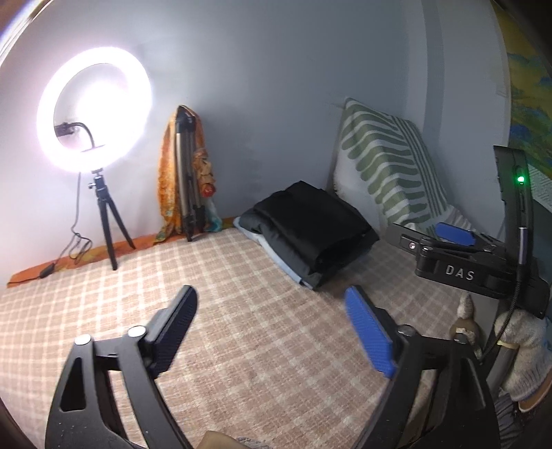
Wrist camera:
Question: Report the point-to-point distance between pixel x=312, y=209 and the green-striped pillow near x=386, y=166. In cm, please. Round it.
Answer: 35

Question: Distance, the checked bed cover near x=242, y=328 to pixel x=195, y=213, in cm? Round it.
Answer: 33

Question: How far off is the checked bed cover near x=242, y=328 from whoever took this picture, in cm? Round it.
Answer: 32

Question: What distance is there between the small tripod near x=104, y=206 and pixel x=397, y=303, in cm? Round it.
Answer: 66

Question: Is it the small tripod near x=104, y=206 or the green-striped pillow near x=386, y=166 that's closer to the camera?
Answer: small tripod

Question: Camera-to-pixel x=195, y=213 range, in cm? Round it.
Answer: 53

